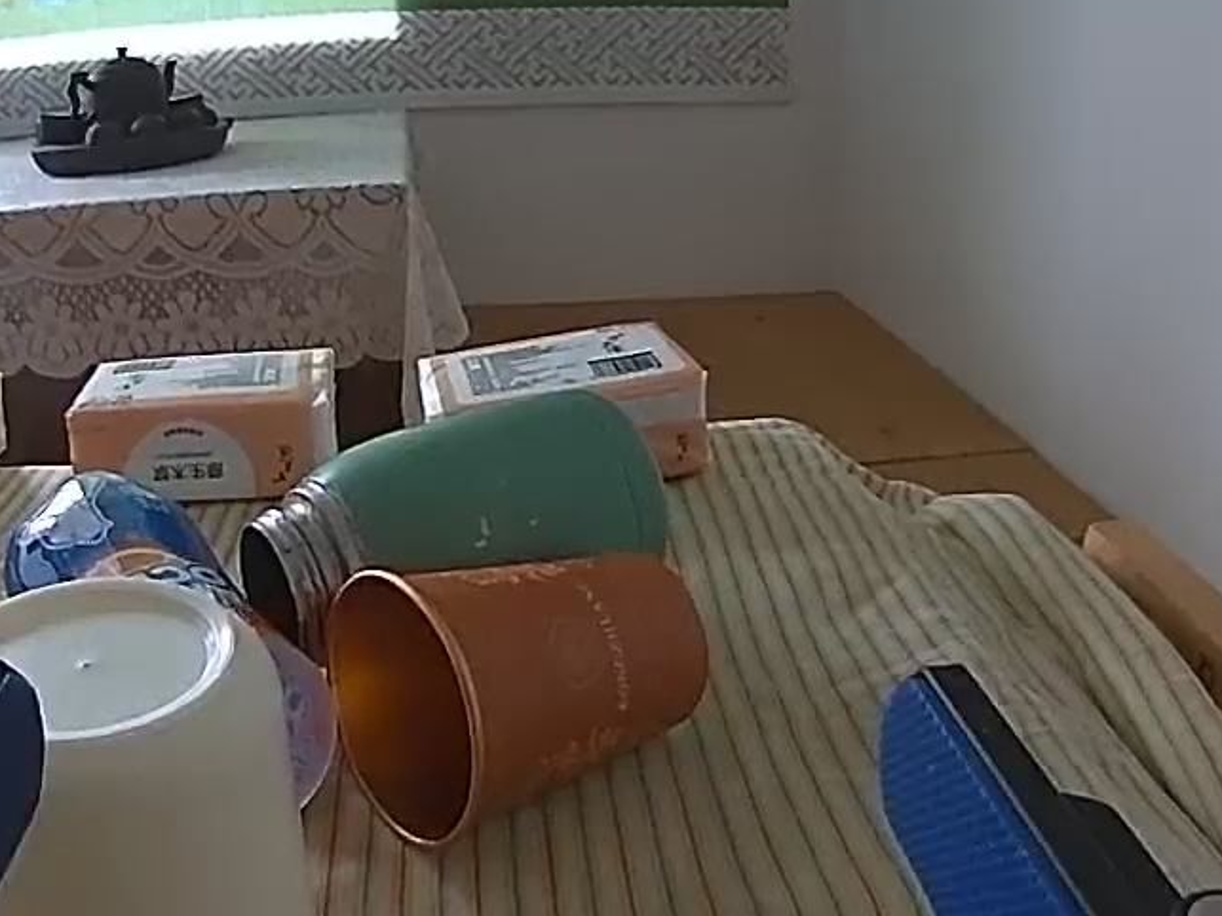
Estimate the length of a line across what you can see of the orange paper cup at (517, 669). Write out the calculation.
True span ~ 5.8 cm
Edges: (511, 567), (526, 799)
Apparent span = sqrt((526 - 511)**2 + (799 - 567)**2) = 232 px
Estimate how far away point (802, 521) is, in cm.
43.1
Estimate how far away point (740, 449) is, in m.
0.506
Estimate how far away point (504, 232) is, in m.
1.877
